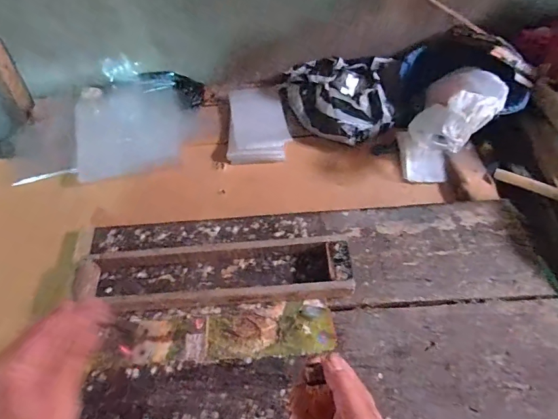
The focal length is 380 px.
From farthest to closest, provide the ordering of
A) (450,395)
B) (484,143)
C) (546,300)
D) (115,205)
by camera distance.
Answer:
(484,143) → (115,205) → (546,300) → (450,395)

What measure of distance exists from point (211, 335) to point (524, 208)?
0.622 metres

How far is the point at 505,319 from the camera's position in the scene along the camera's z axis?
580 mm

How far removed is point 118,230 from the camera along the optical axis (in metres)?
0.672

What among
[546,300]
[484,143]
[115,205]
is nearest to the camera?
[546,300]

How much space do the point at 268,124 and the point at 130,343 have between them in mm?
500

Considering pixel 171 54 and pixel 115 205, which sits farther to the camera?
pixel 171 54

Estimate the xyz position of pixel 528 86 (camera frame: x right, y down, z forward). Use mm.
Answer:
(477, -237, 761)

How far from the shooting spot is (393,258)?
63.2 centimetres

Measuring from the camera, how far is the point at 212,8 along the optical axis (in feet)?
2.508

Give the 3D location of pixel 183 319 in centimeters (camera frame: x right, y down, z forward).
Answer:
(-14.9, 16.9, 58.3)

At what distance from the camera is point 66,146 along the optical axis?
0.827 meters

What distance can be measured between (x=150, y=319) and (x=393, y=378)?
36.2 cm

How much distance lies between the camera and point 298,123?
0.825m

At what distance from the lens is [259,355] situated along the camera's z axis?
557mm

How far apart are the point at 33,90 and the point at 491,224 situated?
0.990 meters

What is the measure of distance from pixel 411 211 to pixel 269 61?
46.5cm

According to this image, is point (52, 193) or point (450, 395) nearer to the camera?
point (450, 395)

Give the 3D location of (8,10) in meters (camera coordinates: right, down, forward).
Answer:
(-0.544, -0.399, 0.725)

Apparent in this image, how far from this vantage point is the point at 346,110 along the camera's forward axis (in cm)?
77.6

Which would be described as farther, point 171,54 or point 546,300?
point 171,54

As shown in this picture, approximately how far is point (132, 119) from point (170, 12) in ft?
0.771

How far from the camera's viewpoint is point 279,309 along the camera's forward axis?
0.586 metres
